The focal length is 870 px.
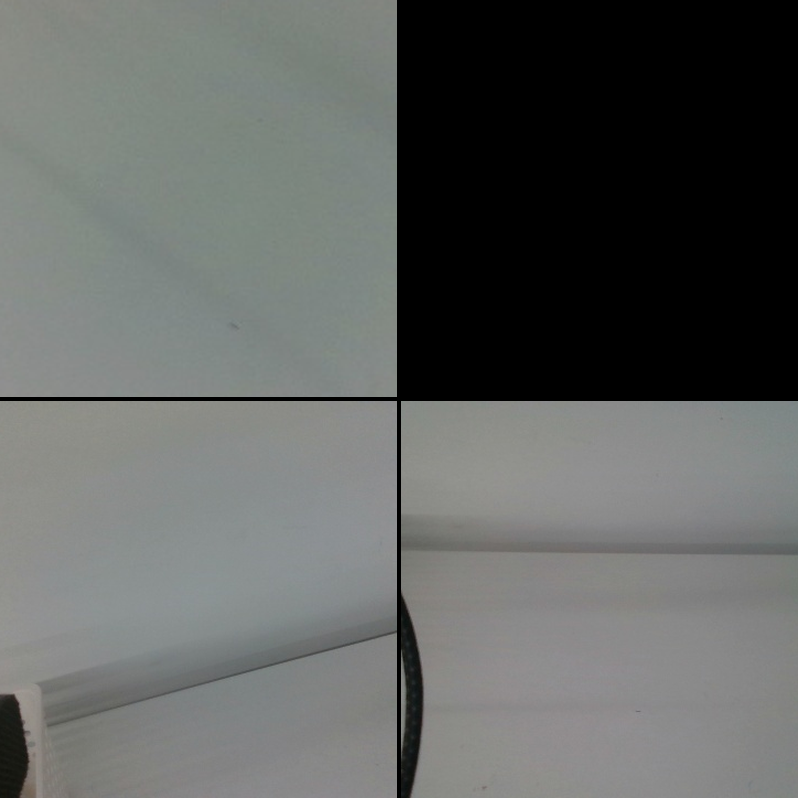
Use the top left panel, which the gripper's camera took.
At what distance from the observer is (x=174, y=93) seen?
586mm

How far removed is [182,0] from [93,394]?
0.293 meters

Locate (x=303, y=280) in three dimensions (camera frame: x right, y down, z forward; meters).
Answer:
(0.063, 0.049, 0.523)

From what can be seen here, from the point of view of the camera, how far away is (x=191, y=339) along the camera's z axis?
50.0 cm

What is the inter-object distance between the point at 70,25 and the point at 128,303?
0.700ft

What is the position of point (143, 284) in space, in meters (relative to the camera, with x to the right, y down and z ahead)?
(-0.033, 0.051, 0.517)

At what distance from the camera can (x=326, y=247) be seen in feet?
1.753

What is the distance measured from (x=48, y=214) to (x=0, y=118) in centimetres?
8.0

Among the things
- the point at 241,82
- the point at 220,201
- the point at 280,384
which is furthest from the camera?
the point at 241,82

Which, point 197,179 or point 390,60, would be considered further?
point 390,60

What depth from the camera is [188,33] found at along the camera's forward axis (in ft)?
2.011

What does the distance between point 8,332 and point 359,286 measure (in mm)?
208

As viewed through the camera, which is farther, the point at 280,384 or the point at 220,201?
the point at 220,201

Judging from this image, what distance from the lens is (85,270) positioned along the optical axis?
0.520 metres

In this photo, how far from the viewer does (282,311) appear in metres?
0.512

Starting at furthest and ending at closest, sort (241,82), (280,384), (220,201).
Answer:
1. (241,82)
2. (220,201)
3. (280,384)

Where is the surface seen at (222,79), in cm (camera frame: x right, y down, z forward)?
(1.6, -8.1, 59.4)

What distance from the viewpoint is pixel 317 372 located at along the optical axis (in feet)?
1.620

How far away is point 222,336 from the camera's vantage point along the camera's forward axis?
0.502m

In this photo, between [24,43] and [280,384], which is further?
[24,43]

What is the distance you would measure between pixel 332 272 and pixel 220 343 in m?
0.083

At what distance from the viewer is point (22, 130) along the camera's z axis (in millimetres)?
568

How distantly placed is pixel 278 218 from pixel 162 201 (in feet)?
0.240
